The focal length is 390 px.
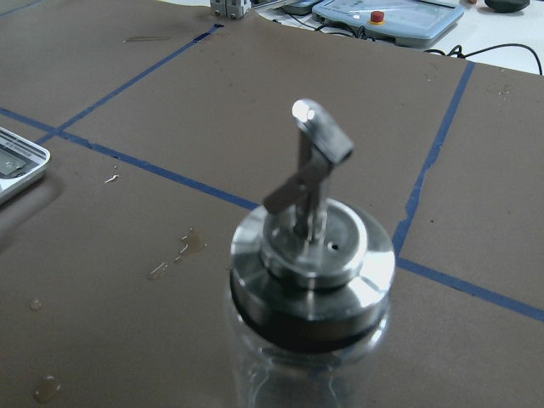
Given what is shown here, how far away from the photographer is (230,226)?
350 millimetres

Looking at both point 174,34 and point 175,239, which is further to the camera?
point 174,34

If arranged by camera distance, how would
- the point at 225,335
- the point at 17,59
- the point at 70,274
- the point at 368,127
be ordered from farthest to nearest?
the point at 17,59, the point at 368,127, the point at 70,274, the point at 225,335

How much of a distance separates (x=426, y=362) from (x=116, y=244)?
25.9 centimetres

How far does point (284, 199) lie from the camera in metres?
0.120

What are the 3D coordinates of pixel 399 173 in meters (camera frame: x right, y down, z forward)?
(0.128, -0.029, 0.398)

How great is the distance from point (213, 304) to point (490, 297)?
21.0 cm

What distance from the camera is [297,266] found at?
12.6 centimetres

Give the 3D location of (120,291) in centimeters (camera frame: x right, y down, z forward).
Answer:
(-11.8, 6.9, 30.4)

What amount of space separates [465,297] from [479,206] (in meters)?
0.106

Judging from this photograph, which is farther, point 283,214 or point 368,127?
point 368,127

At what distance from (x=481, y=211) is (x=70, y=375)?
35.7cm

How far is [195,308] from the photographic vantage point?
294 millimetres

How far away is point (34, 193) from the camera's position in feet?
1.254

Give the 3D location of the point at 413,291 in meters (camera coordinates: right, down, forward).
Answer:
(0.108, 0.069, 0.301)

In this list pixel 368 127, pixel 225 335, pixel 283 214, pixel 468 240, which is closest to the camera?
pixel 283 214

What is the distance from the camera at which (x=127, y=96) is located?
51.0cm

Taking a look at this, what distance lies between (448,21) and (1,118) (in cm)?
85.9

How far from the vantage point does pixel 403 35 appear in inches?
32.15

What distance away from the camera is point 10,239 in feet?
1.120

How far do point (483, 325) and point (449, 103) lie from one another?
30.7 centimetres

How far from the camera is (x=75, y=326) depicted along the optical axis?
28.3cm

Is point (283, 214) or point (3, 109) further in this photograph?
point (3, 109)
